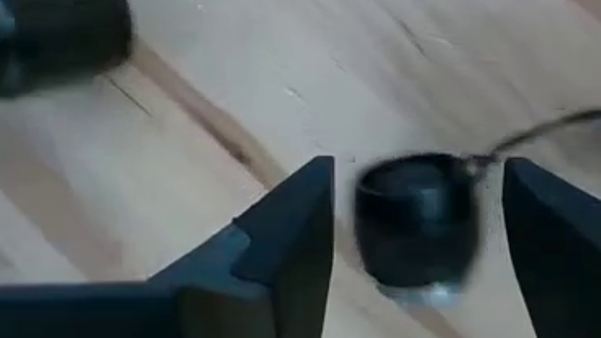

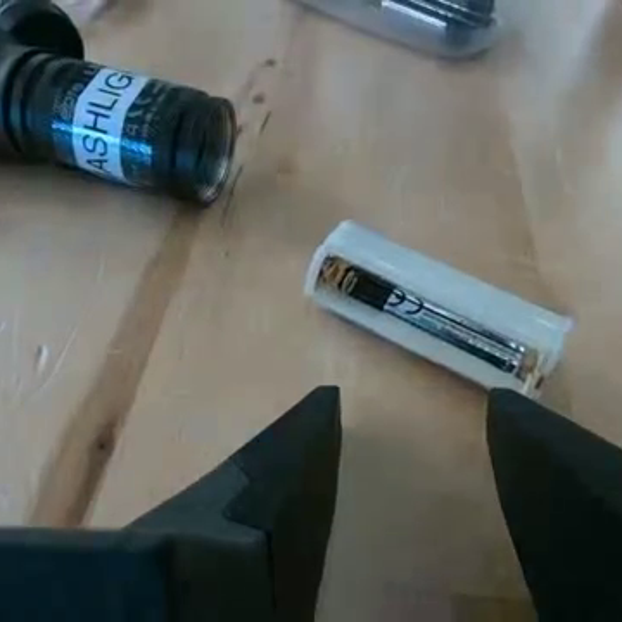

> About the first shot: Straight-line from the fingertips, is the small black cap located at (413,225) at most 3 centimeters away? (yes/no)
Yes.
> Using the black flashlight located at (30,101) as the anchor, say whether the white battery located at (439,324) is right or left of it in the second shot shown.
Right.
